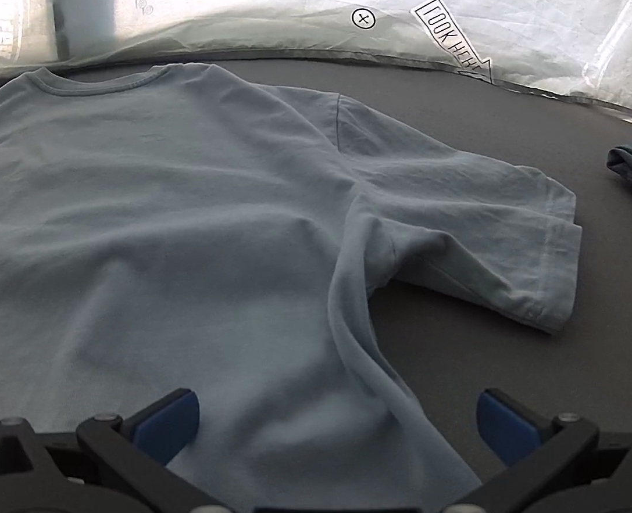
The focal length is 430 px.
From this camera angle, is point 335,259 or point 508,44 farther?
point 508,44

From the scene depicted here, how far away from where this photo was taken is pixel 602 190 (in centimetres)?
34.5

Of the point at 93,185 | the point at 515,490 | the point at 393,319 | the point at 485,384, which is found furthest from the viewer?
the point at 93,185

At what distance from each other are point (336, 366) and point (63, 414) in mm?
118

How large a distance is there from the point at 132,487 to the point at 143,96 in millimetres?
385

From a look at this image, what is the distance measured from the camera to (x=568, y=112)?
1.655 feet

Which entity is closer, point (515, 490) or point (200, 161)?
point (515, 490)

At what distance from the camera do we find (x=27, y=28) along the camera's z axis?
381 millimetres

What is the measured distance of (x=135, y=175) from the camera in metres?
0.269

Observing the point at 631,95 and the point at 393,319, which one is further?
the point at 631,95

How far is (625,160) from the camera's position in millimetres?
345

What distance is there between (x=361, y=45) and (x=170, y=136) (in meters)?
0.290

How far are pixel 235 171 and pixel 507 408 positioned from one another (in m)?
0.228

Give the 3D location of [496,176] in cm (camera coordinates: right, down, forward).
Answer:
(13.5, -6.2, 30.2)

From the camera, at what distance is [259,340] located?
0.183 metres

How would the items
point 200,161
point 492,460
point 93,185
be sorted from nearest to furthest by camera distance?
1. point 492,460
2. point 93,185
3. point 200,161

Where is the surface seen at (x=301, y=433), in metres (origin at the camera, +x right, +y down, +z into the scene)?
(-0.006, 0.068, 0.156)

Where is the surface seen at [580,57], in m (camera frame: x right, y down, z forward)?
(0.384, -0.304, 0.505)

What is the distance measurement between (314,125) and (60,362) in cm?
24.5

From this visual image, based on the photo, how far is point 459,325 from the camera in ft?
0.673

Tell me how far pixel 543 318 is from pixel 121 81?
1.398 ft

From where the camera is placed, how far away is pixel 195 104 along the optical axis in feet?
1.151

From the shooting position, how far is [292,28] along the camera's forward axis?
47.0cm
